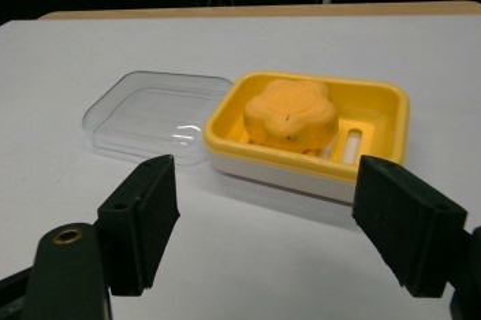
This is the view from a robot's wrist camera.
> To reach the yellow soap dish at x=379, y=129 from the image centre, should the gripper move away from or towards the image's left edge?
away from
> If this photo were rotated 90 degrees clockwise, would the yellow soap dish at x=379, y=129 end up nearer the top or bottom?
bottom
